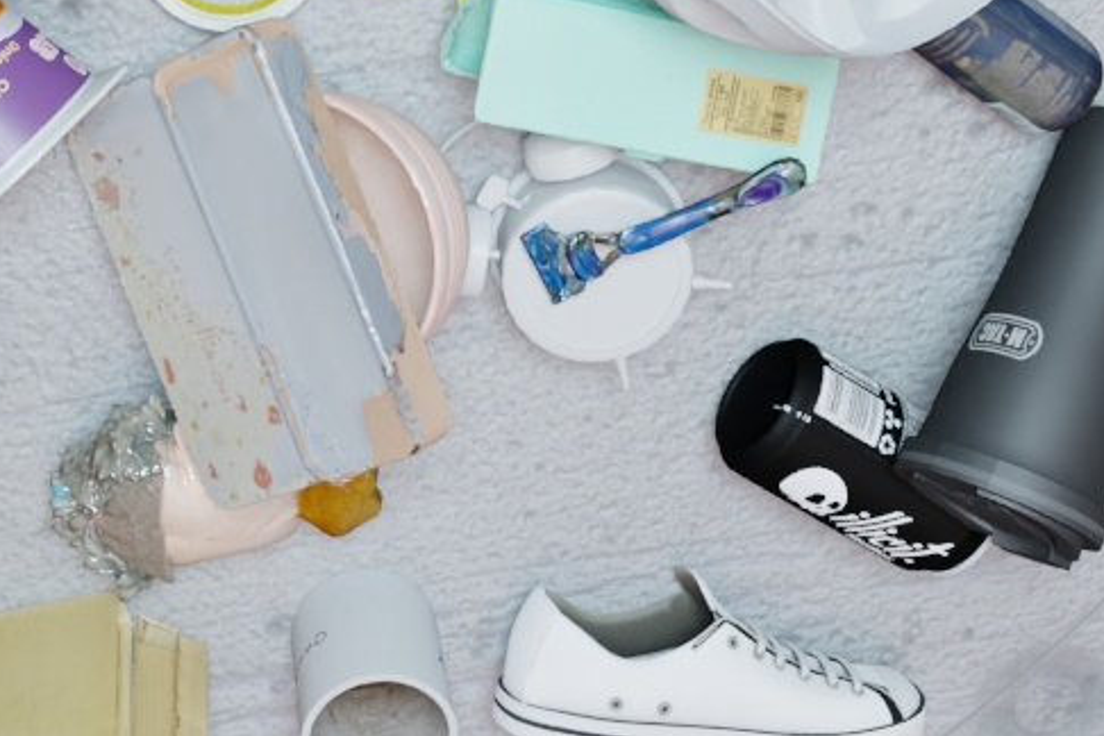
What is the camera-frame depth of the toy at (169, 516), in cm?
109.1
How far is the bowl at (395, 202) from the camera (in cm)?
102.1
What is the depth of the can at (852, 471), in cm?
111.4
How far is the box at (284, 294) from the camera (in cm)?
99.5
